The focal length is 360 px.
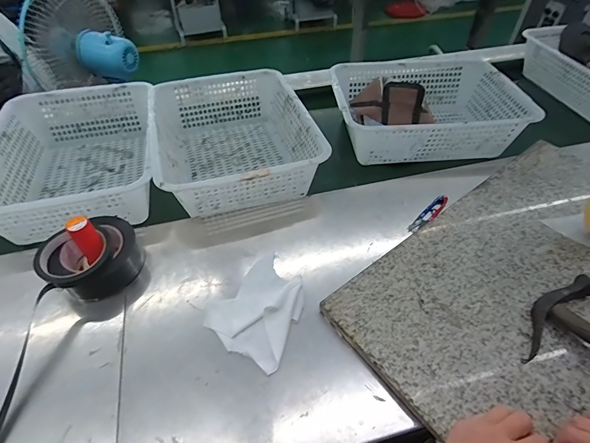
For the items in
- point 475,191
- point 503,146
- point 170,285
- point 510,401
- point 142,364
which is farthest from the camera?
point 503,146

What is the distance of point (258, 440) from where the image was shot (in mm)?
406

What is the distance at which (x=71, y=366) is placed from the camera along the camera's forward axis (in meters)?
0.46

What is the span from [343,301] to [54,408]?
38.0 cm

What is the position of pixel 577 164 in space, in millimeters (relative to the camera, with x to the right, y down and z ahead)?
(539, -109, 685)

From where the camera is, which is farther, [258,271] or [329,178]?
[329,178]

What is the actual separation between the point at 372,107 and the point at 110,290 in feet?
2.07

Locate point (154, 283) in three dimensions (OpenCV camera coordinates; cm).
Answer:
(-21.5, 9.6, 54.9)

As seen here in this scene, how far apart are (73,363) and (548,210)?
2.484 feet

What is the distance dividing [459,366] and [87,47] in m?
1.14

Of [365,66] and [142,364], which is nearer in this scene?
[142,364]

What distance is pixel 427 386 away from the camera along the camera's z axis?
425 mm

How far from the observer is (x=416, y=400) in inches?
16.29

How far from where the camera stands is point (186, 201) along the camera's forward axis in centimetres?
61.2

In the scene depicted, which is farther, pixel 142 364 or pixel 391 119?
pixel 391 119

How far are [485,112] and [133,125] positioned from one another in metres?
0.84

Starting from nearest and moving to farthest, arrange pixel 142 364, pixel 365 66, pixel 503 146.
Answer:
pixel 142 364 < pixel 503 146 < pixel 365 66

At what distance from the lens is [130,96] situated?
828 mm

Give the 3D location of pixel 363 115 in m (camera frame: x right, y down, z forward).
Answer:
(0.152, -0.236, 0.800)

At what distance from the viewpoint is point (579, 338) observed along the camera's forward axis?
17.94 inches

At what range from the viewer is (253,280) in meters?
0.54

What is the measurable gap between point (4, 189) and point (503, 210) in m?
0.90

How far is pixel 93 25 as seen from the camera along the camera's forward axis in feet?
3.51
